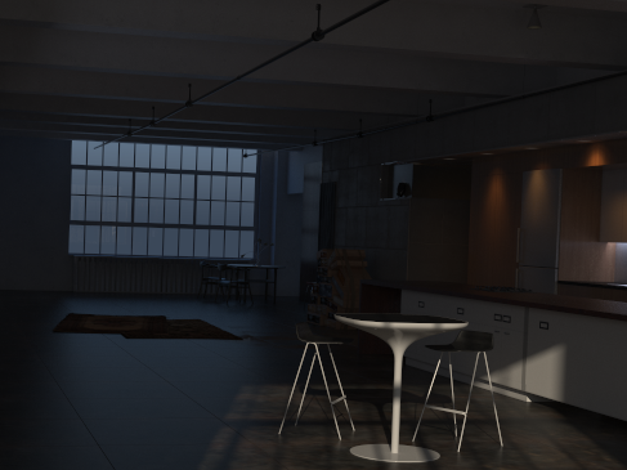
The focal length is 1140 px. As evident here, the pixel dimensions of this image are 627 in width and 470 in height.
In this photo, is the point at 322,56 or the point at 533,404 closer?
the point at 533,404

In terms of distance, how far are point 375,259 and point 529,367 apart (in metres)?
8.47

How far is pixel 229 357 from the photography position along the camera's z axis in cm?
1367

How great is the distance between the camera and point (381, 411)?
9881 millimetres

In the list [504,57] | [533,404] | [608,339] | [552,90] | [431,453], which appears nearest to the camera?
[431,453]

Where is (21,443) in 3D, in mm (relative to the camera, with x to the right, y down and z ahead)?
(-2008, 1435, 7683)

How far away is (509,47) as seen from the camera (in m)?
12.4

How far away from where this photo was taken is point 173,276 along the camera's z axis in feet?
89.3

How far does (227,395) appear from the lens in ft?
34.1

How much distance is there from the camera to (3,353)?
515 inches

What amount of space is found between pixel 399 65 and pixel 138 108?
6252 millimetres

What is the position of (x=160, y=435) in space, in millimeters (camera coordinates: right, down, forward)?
(-1116, 1466, 8218)

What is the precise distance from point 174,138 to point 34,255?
496cm

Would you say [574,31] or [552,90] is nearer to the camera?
[574,31]

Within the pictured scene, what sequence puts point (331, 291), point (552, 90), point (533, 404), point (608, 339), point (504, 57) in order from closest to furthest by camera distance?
point (608, 339) < point (533, 404) < point (504, 57) < point (552, 90) < point (331, 291)

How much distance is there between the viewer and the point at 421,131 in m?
17.5

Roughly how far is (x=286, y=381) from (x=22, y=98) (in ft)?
31.7

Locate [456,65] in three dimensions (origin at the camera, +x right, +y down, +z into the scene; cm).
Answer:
(188, -224, 1536)

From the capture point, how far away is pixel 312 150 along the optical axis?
85.4 feet

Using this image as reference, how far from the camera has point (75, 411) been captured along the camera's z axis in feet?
30.0

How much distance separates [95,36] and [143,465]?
312 inches

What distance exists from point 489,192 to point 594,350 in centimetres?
680
